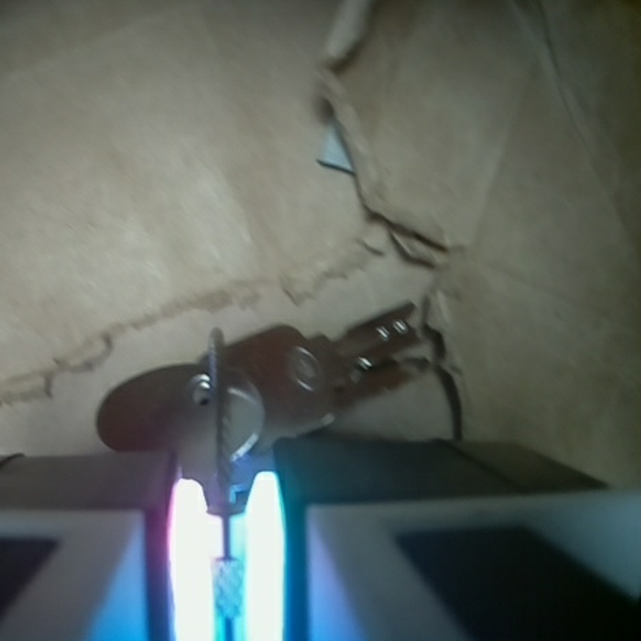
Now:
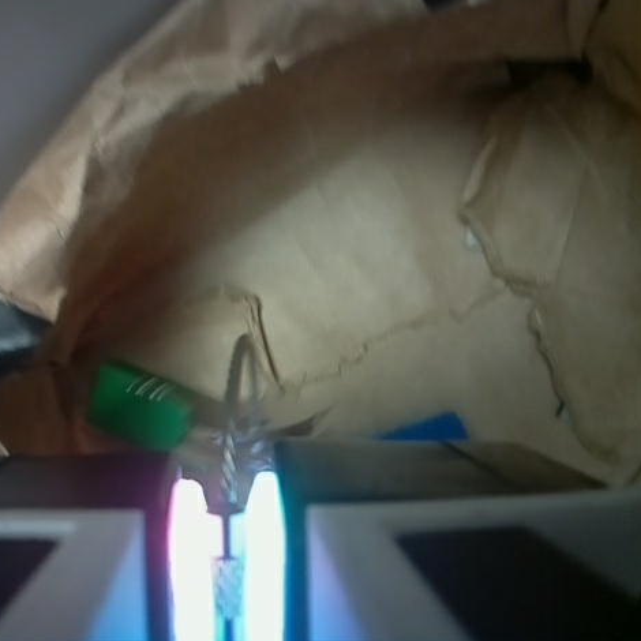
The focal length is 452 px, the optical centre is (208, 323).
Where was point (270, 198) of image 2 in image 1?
out of view
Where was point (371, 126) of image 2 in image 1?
out of view
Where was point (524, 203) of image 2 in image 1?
[429, 99]
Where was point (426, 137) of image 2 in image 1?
out of view
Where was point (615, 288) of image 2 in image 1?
[570, 272]
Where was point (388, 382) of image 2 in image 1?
hidden
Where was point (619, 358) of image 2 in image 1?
[569, 397]
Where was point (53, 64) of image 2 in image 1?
out of view
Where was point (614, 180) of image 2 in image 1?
[577, 84]
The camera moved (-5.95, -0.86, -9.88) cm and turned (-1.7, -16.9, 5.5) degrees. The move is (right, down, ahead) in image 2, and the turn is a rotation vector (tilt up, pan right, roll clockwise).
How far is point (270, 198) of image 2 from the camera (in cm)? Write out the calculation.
In image 1: out of view, so can't triangulate
Depth by eye ≈ 19.8 cm
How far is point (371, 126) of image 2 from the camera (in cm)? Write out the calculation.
In image 1: out of view, so can't triangulate
Depth by eye ≈ 18.7 cm
